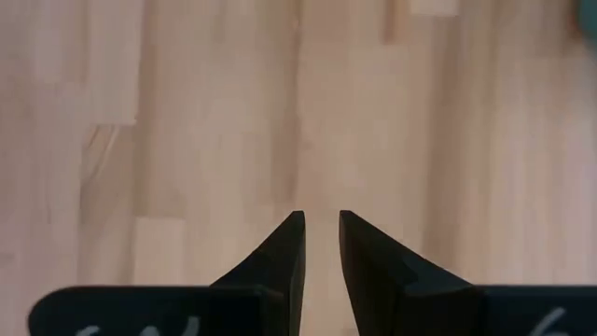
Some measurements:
How far apart are pixel x=487, y=107 and pixel x=375, y=268 in real space, point to point?
[A] 35.6 centimetres
[B] 24.6 centimetres
[B] 24.6 centimetres
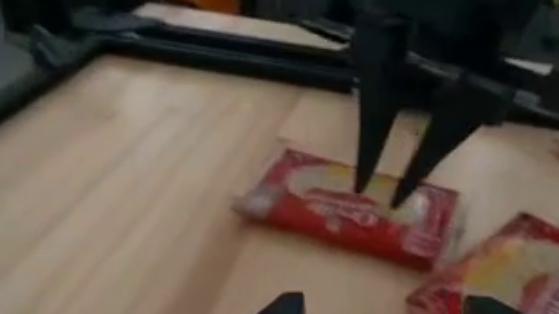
How far apart are pixel x=224, y=156 and pixel x=276, y=132 in real space, point to point?
[A] 12.1 centimetres
[B] 6.9 centimetres
[C] 2.2 centimetres
[D] 3.9 centimetres
[B] 6.9 centimetres
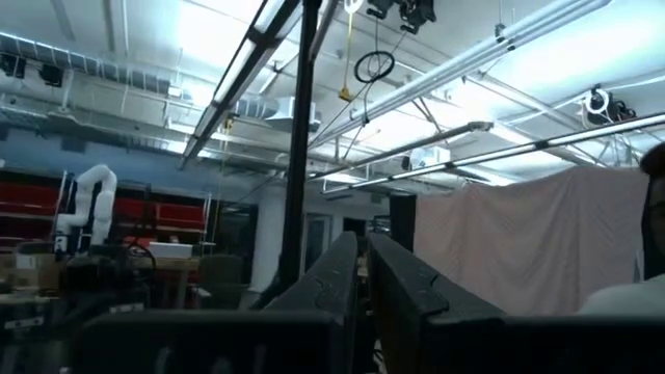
How far apart are pixel x=364, y=36 and pixel x=191, y=90 in real space, point to point?
[A] 124.9 centimetres
[B] 47.0 centimetres
[C] 203.7 centimetres
[D] 76.7 centimetres
[C] 203.7 centimetres
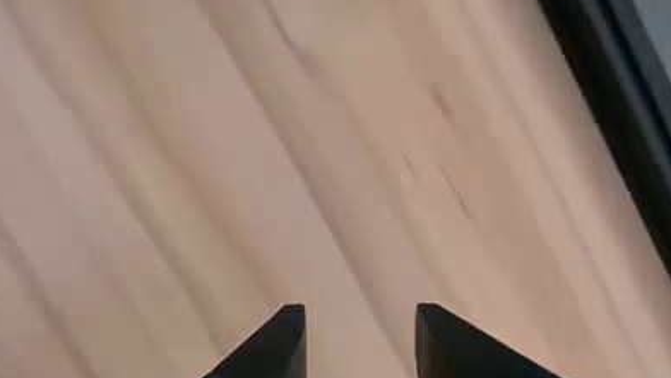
How far apart are pixel x=514, y=189 and pixel x=495, y=113 in real space, point to point?
[A] 3.3 centimetres
[B] 2.1 centimetres
[C] 1.3 centimetres
[D] 0.9 centimetres
[A] 3.3 centimetres
